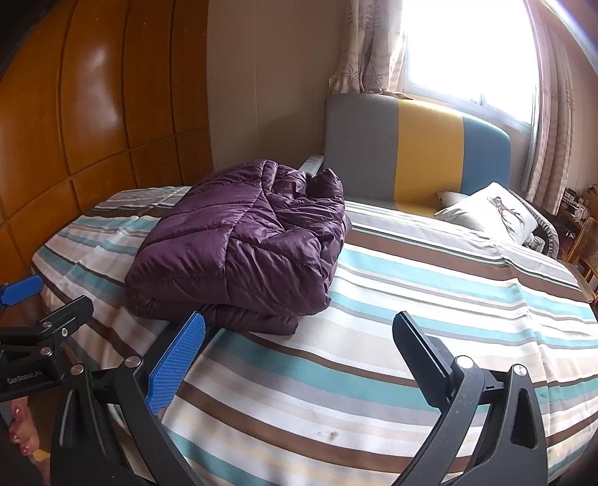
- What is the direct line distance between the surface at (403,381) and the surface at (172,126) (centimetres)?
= 165.7
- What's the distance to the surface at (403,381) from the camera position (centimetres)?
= 15.3
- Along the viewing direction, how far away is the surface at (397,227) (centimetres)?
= 40.0
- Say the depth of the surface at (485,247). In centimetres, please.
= 34.3
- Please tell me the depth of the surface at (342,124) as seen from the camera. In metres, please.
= 0.862
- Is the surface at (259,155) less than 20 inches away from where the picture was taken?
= nope
